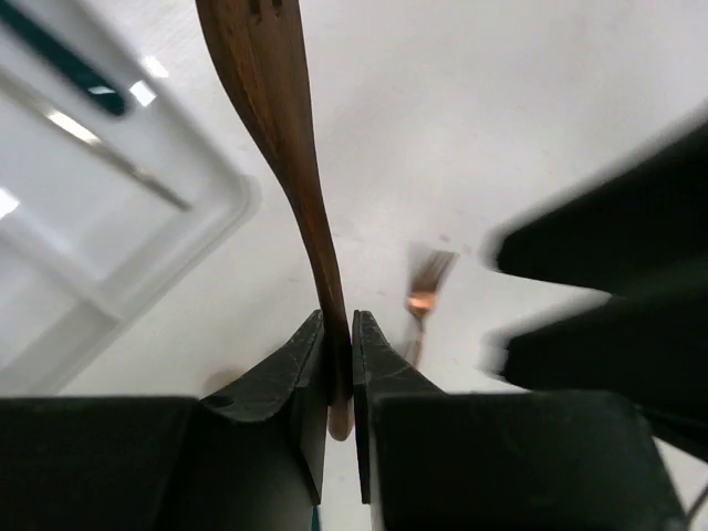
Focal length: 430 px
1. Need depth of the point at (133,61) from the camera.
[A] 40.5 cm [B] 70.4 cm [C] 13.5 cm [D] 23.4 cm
D
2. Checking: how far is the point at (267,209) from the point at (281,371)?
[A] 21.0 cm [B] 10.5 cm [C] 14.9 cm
A
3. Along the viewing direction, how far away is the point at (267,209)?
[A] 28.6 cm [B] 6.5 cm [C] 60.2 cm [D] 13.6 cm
A
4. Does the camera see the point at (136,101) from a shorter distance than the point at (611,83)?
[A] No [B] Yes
B
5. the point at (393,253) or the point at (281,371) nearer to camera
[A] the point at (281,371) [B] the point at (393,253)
A
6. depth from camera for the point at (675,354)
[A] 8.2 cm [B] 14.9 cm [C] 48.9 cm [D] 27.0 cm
A
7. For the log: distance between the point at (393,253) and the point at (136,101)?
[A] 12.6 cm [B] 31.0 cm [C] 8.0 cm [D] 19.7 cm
D
